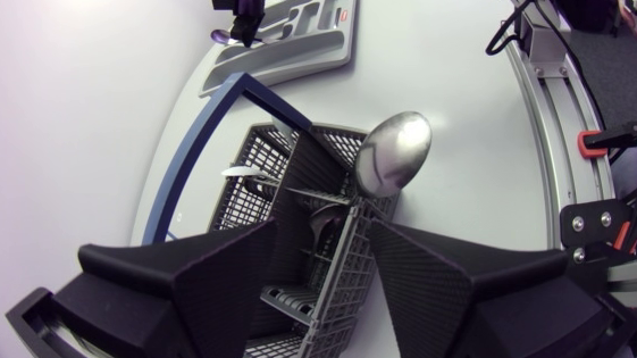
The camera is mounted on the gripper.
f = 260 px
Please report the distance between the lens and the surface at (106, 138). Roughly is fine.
0.54m.
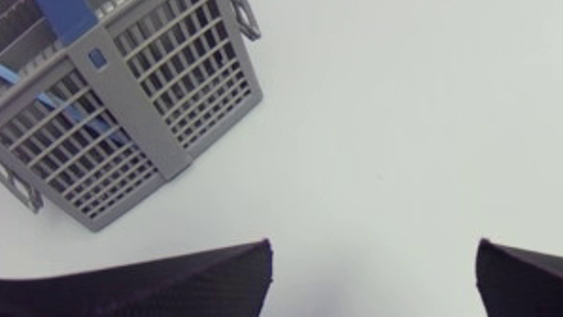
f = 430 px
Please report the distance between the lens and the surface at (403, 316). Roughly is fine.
0.19m.
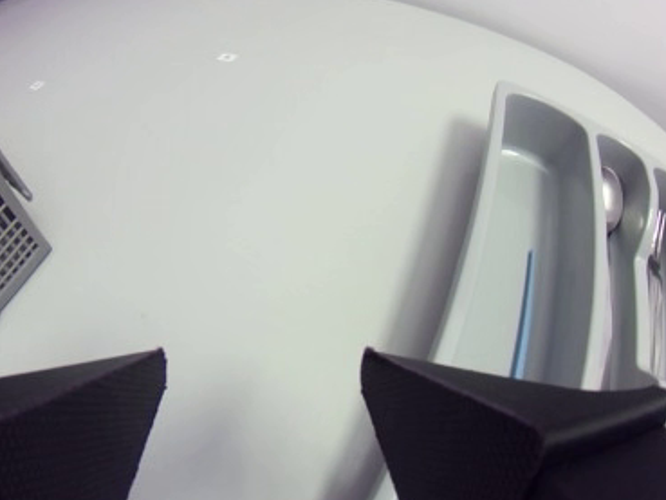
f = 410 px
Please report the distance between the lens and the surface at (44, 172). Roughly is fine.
0.28m.
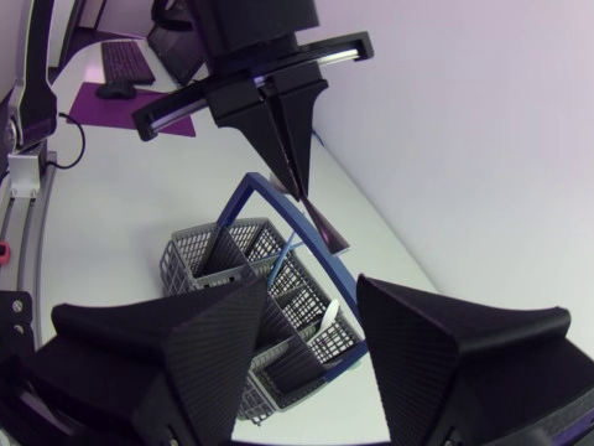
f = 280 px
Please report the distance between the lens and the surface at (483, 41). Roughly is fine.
0.57m.
